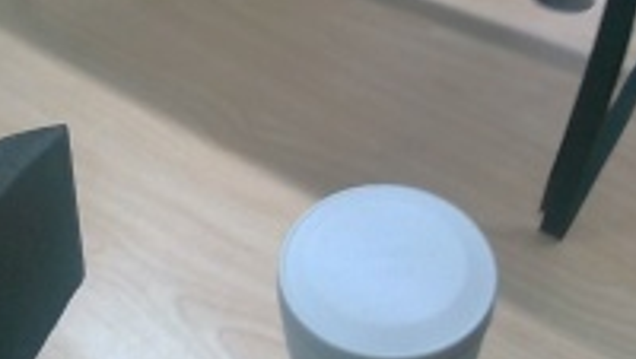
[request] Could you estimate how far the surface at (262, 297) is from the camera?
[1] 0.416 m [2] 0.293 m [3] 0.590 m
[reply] [1]
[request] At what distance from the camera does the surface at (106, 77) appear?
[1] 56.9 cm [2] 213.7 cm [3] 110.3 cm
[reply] [1]
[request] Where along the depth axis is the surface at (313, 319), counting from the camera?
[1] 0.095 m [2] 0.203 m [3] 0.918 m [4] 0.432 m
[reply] [2]
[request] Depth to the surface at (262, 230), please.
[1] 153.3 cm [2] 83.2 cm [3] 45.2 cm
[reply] [3]
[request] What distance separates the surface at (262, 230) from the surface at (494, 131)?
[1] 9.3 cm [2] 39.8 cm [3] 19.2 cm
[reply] [3]
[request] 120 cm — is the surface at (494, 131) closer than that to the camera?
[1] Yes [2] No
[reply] [1]
